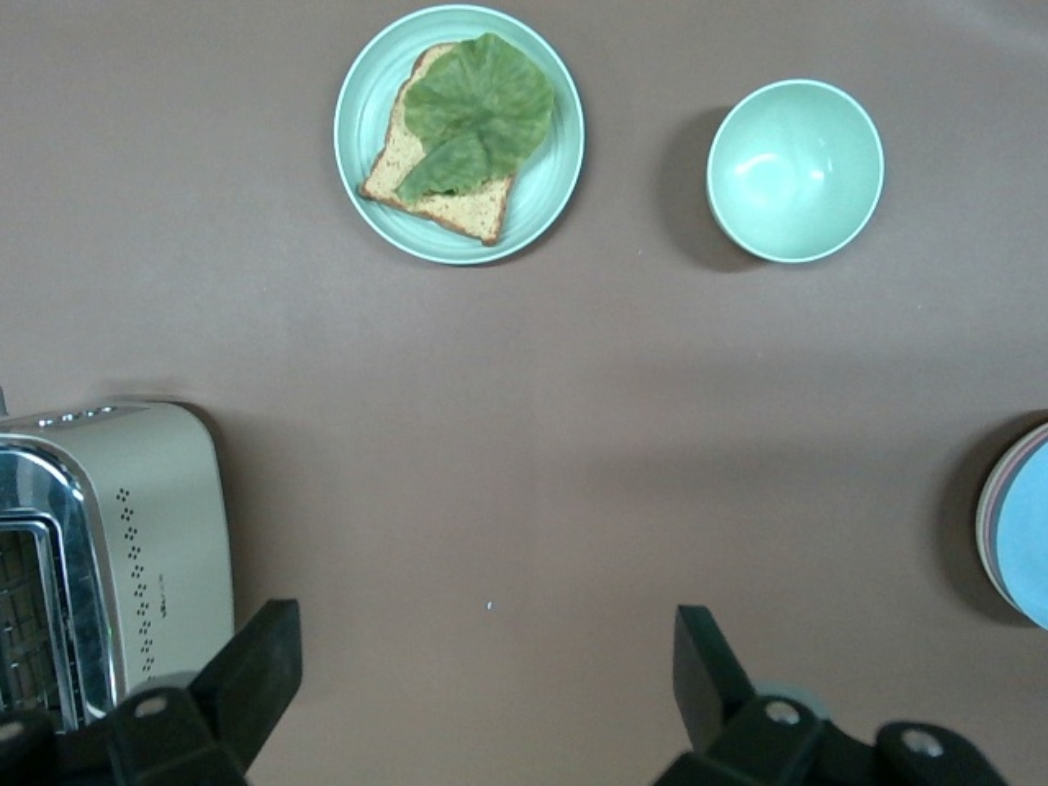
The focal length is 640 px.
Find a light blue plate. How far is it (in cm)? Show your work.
Position in the image: (544, 187)
Edges: (334, 135), (583, 135)
Span in pixels = 583 - 334 = 249 px
Actual span ≈ 20.0 cm
Depth = focal length * actual span / span in pixels = 640 * 20.0 / 249 = 51.4 cm
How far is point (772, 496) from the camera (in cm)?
56.6
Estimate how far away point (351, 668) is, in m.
0.58
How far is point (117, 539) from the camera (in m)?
0.40
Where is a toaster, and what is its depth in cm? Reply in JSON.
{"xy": [115, 536], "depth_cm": 40.2}
